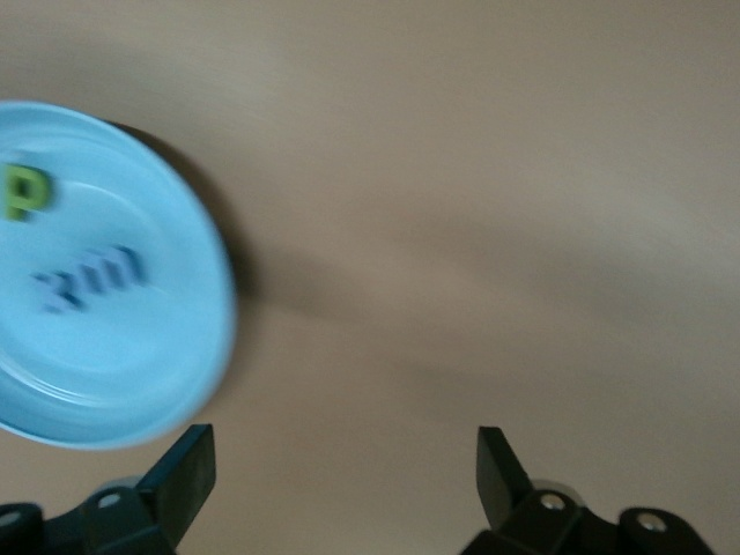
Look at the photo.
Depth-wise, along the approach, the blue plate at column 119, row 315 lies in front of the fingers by 11.2 centimetres.
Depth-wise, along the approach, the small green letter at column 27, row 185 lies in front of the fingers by 9.8 centimetres.
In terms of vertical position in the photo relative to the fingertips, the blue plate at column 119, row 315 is further up.
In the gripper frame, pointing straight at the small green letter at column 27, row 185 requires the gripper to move up.
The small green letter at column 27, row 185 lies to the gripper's left.
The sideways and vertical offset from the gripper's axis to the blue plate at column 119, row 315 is 14.6 centimetres left and 3.3 centimetres up.
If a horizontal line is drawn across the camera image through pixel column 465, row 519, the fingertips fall above it.
